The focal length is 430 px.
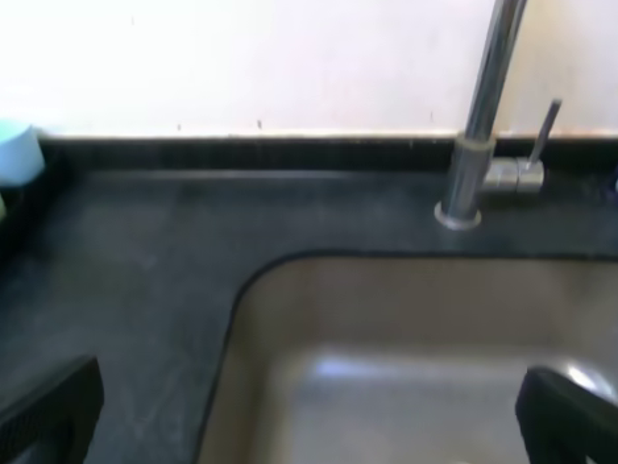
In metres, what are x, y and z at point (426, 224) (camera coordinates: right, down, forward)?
(0.119, -0.007, 0.435)

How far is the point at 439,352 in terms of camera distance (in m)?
0.402

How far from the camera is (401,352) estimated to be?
0.407m

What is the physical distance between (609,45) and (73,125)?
59.3cm

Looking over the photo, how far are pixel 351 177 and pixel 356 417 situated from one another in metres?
0.260

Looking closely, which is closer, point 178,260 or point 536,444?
point 536,444

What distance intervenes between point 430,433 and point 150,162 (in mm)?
416

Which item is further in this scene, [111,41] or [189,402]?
[111,41]

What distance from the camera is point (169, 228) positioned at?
0.448 meters

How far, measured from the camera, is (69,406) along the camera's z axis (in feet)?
0.277

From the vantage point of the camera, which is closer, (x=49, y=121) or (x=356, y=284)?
(x=356, y=284)

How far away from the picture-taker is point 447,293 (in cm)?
41.0

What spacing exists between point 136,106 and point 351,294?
1.068 ft

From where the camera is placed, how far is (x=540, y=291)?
0.405 metres

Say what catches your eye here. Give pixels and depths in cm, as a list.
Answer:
- tall metal tap [490, 112]: 37.2 cm

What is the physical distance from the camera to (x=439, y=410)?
35.4 cm

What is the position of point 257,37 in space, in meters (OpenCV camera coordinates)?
(-0.052, -0.199, 0.441)

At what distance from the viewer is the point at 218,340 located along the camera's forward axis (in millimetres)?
348
